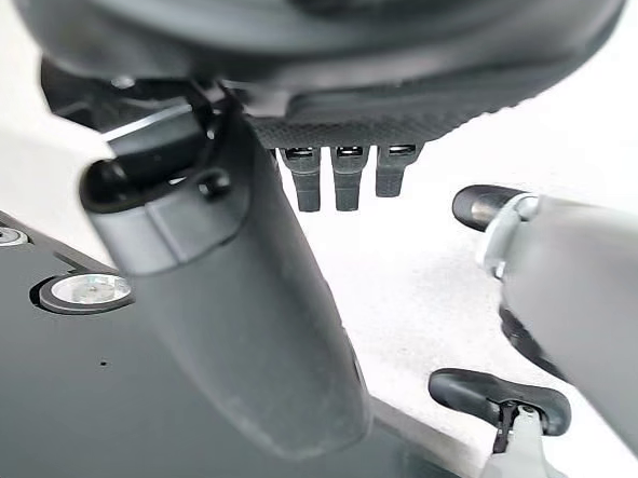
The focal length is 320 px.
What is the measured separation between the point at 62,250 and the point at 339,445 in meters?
1.025

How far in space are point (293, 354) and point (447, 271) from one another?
0.487m

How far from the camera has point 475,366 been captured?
507 millimetres

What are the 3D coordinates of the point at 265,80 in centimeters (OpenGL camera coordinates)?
(-0.9, 2.6, -5.4)

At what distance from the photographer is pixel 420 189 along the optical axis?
50.8 centimetres

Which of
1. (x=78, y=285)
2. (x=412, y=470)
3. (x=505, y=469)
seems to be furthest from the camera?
(x=78, y=285)

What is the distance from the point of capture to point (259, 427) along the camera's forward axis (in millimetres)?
70

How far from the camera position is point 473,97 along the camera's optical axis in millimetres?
62

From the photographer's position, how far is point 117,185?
1.99 inches

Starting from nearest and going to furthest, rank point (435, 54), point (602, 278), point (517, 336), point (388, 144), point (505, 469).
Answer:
point (435, 54)
point (388, 144)
point (602, 278)
point (517, 336)
point (505, 469)

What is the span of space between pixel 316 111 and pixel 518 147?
488mm

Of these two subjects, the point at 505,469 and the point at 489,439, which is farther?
the point at 489,439

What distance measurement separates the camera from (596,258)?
147 millimetres

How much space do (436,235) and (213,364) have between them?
1.612 feet

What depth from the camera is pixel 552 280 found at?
0.544ft

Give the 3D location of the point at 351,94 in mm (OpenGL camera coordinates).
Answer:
(6, 25, -58)

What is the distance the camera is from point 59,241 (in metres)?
0.848

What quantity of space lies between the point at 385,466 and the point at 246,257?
563 millimetres

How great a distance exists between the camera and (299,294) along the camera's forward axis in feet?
0.215

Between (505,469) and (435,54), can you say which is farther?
(505,469)

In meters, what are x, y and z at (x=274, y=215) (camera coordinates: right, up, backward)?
(-0.008, 0.004, -0.060)

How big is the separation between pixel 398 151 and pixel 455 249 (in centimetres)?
38.7

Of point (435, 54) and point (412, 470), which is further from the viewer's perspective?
point (412, 470)
